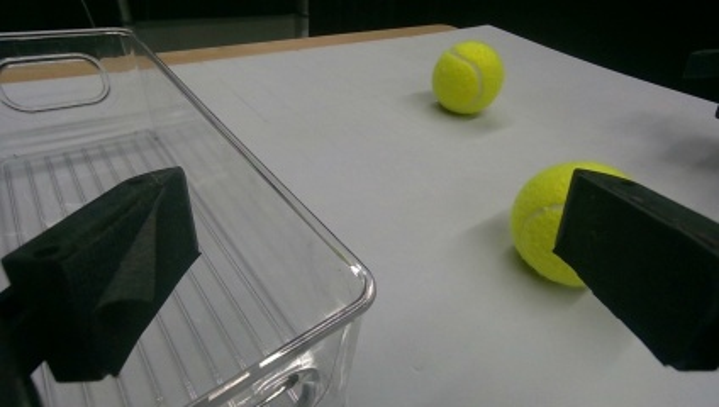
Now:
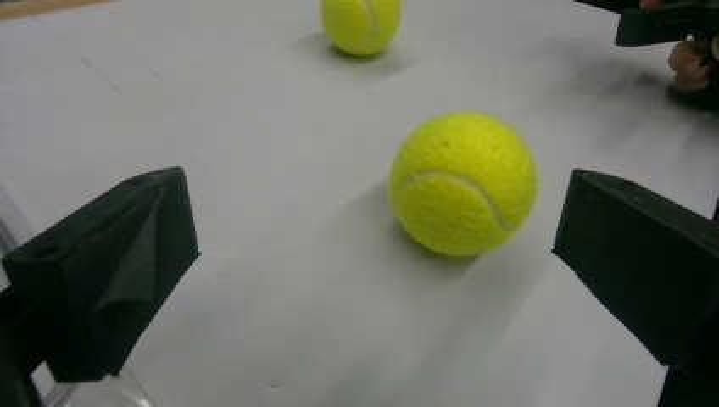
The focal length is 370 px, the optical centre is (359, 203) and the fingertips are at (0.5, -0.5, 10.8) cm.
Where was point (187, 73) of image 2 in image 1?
[319, 114]
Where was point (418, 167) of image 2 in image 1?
[548, 200]
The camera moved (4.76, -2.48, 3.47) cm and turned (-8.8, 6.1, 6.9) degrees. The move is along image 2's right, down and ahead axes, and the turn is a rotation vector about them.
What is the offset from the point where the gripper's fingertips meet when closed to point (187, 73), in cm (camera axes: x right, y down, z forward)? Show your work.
Same point in image 1: (319, 114)
Lens distortion: small
Without the rotation = (319, 114) rotated by (8.8, -6.1, -6.9) degrees = (261, 57)
Parallax in x = 261 - 187 = 74 px
Pixels from centre = 261 - 359 = -98 px
Depth = (focal length · move right - pixels from centre · move ahead) / parallax = (370 · 4.76 - (-98) · 3.47) / 74 = (1761.2 - (-340.06)) / 74 = 2101.26 / 74 = 28.4 cm
Right of the camera ≈ -13.4 cm
Down from the camera ≈ -10.1 cm
Offset = (right, down, depth) - fingertips = (-13.4, -10.1, 28.4) - (0.5, -0.5, 10.8) = (-13.9, -9.6, 17.6) cm
Is that point where the fingertips would close? no
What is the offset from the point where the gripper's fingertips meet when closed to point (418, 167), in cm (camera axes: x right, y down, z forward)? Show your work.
Same point in image 1: (548, 200)
Lens distortion: small
Without the rotation = (548, 200) rotated by (8.8, -6.1, -6.9) degrees = (498, 124)
Parallax in x = 498 - 418 = 80 px
Pixels from centre = 498 - 359 = 139 px
Depth = (focal length · move right - pixels from centre · move ahead) / parallax = (370 · 4.76 - 139 · 3.47) / 80 = (1761.2 - 482.33) / 80 = 1278.87 / 80 = 16.0 cm
Right of the camera = (x - centre x) · depth / focal length = (418 - 359) · 16.0 / 370 = 2.6 cm
Down from the camera = (y - centre y) · depth / focal length = (167 - 203) · 16.0 / 370 = -1.6 cm
Offset = (right, down, depth) - fingertips = (2.6, -1.6, 16.0) - (0.5, -0.5, 10.8) = (2.1, -1.1, 5.2) cm
Is that point where the fingertips would close? no
